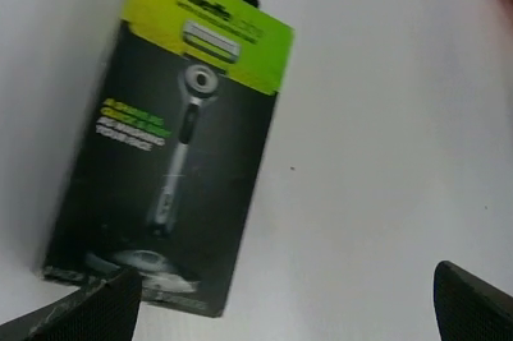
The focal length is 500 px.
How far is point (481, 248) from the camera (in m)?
0.467
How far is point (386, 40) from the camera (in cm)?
42.2
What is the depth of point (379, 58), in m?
0.416
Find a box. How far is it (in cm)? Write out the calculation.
Pixel: (156, 202)
Opposite edges: (91, 113), (259, 166)
Size in pixels = √((259 − 91)² + (166 − 113)²) = 176 px
Real size ≈ 9.5 cm
Depth = focal length × real size ÷ size in pixels = 500 × 9.5 ÷ 176 = 27.0 cm
